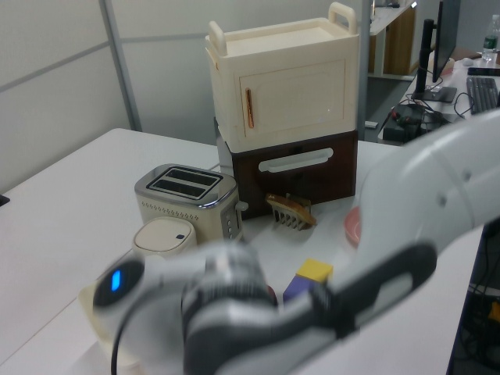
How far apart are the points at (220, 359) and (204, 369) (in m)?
0.019
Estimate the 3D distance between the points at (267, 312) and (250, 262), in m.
0.077
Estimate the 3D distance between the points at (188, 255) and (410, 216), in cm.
22.6
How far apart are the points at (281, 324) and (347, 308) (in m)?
0.060
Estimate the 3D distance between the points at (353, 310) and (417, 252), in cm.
7.7
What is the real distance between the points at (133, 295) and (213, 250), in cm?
9.5
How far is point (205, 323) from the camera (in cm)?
43.6
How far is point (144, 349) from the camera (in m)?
0.488
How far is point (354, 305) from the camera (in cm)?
42.3
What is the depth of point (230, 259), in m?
0.494
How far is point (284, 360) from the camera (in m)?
0.421
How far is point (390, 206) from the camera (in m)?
0.448
